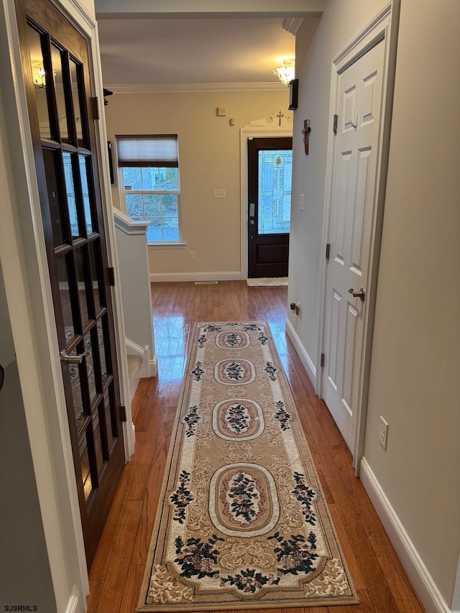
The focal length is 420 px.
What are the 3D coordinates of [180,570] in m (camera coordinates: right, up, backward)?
(-0.20, -1.05, -1.67)

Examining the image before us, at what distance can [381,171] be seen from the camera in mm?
1812

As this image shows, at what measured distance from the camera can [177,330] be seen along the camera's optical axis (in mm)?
4445

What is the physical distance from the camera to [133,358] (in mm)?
3285

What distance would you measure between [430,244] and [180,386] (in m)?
2.24

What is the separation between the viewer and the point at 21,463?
1.16 m

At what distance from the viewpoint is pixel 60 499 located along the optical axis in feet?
4.49

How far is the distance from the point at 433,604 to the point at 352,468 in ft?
2.76

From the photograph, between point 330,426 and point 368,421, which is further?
point 330,426

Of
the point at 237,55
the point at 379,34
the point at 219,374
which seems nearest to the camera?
the point at 379,34

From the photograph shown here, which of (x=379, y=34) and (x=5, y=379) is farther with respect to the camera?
(x=379, y=34)

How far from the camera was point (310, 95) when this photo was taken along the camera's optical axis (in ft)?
10.2

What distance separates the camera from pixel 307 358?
3375 mm

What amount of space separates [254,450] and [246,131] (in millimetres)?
4837

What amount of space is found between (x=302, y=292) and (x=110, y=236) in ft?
6.45

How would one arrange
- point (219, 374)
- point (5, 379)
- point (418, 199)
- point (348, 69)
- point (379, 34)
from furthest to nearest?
point (219, 374) > point (348, 69) > point (379, 34) > point (418, 199) > point (5, 379)

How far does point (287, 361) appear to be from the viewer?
11.9 ft

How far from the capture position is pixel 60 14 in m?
1.47

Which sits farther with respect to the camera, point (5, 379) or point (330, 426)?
point (330, 426)

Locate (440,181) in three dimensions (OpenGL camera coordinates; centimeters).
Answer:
(68, 40, -135)

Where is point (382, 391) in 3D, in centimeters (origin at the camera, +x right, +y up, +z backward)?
(69, -38, -189)

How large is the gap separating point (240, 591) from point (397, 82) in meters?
2.07

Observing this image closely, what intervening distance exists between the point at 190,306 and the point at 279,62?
3.01 meters
